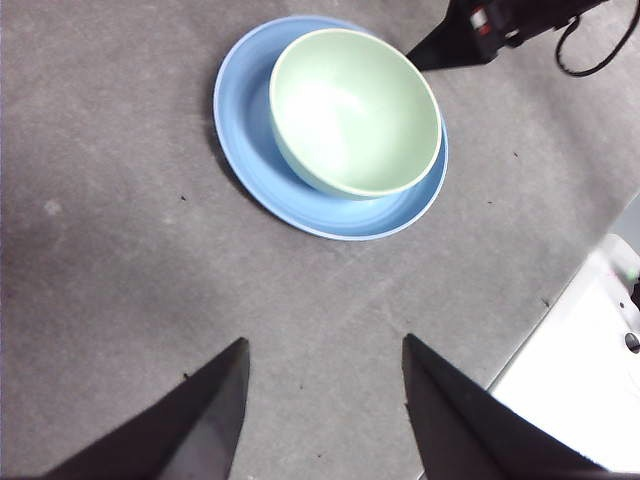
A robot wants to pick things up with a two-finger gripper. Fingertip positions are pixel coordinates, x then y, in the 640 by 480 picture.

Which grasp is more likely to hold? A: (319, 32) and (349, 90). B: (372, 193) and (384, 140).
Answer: A

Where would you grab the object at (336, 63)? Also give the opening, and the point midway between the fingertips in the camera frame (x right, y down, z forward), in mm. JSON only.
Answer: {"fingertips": [[355, 156], [406, 228]], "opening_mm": 73, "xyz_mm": [43, -39, 368]}

